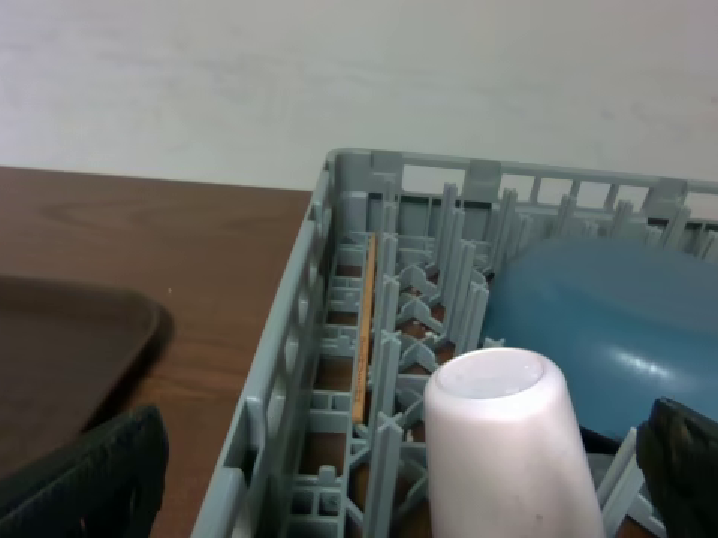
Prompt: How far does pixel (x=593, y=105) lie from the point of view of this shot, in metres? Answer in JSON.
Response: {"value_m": 0.539}

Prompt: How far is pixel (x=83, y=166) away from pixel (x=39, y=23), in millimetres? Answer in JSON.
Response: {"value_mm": 158}

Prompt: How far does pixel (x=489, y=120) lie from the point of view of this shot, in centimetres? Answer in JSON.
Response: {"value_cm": 55.6}

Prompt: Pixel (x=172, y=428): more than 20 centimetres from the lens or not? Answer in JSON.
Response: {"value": true}

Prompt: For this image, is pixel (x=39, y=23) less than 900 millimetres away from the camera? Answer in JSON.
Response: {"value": true}

